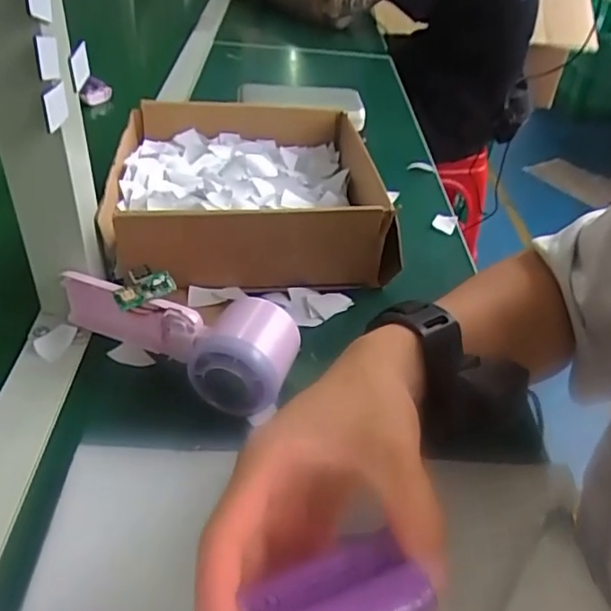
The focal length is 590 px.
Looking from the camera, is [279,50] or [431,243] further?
[279,50]

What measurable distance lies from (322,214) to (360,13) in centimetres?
87.0

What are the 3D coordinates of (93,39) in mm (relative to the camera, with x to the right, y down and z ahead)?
(-637, -799, 1773)

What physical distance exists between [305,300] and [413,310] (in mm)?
141

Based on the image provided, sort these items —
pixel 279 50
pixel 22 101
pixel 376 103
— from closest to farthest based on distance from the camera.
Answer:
pixel 22 101, pixel 279 50, pixel 376 103

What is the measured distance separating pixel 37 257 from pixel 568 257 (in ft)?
1.144

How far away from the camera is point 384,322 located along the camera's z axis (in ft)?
1.038

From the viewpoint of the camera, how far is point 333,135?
1.946 feet

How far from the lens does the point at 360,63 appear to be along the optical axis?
0.972 m

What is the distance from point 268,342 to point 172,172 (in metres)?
0.208

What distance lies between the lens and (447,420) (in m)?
0.321

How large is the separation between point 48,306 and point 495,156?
139.7cm

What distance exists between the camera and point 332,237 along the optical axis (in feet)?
1.437

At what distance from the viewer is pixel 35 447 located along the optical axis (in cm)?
35.1

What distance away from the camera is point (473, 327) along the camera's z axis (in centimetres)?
35.1

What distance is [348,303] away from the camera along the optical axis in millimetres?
455

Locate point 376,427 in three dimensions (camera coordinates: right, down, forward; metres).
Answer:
(0.028, 0.048, 0.234)

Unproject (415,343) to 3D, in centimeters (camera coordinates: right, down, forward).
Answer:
(5.6, 1.9, 30.0)

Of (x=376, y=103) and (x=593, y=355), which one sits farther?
(x=376, y=103)

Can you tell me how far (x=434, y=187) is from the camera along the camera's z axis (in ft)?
2.177

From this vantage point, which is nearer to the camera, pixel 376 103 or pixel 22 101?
pixel 22 101

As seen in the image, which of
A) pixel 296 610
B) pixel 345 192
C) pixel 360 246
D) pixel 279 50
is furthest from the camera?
pixel 279 50

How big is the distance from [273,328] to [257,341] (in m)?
0.013
